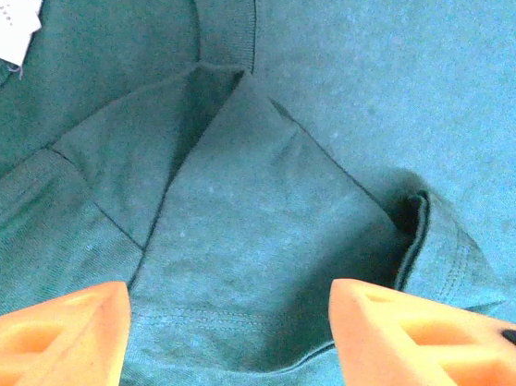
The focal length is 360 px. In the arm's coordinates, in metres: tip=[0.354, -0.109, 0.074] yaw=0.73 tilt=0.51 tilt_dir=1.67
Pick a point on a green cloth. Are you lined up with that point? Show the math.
Green cloth: pixel (155, 159)
Spot straight below the gripper: (184, 241)
Offset right in the picture ~ -0.011 m
Offset up in the picture ~ 0.035 m
Picture right, in the arm's axes = (cos(yaw), sin(yaw)) = (cos(0.73), sin(0.73)) = (0.745, 0.667)
Picture up, in the arm's axes = (-sin(yaw), cos(yaw)) = (-0.667, 0.745)
Move = offset right * picture right + offset up * picture up = -0.011 * (0.745, 0.667) + 0.035 * (-0.667, 0.745) = (-0.032, 0.019) m
Target = tip + move = (0.354, -0.109) + (-0.032, 0.019) = (0.322, -0.090) m
Length of the move = sqrt((-0.032)**2 + 0.019**2) = 0.037 m
Lined up (within 0.02 m)? 0.037 >= 0.02, so no
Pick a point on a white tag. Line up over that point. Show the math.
White tag: pixel (11, 7)
Spot straight below the gripper: (184, 241)
Offset right in the picture ~ -0.059 m
Offset up in the picture ~ 0.089 m
Picture right, in the arm's axes = (cos(yaw), sin(yaw)) = (cos(0.73), sin(0.73)) = (0.745, 0.667)
Picture up, in the arm's axes = (-sin(yaw), cos(yaw)) = (-0.667, 0.745)
Move = offset right * picture right + offset up * picture up = -0.059 * (0.745, 0.667) + 0.089 * (-0.667, 0.745) = (-0.103, 0.027) m
Target = tip + move = (0.354, -0.109) + (-0.103, 0.027) = (0.251, -0.082) m
Length of the move = sqrt((-0.103)**2 + 0.027**2) = 0.106 m
Already lined up (within 0.02 m)? 0.106 >= 0.02, so no
